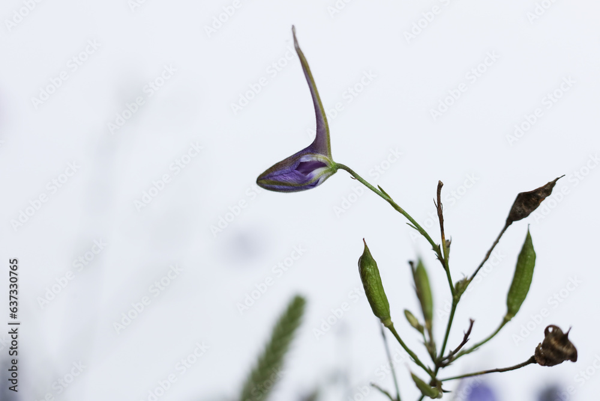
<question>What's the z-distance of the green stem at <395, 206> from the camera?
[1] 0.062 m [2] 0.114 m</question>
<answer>2</answer>
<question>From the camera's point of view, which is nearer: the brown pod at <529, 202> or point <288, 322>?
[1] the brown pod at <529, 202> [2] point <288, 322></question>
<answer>1</answer>
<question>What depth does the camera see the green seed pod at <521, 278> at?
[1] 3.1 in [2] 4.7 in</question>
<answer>2</answer>
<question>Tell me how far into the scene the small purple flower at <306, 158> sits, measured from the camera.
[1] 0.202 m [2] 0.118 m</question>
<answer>2</answer>
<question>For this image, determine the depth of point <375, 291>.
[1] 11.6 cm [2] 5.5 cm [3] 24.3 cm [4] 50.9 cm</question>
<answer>1</answer>
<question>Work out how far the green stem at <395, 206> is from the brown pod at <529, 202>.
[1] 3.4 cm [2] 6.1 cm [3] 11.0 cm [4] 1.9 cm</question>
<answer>4</answer>
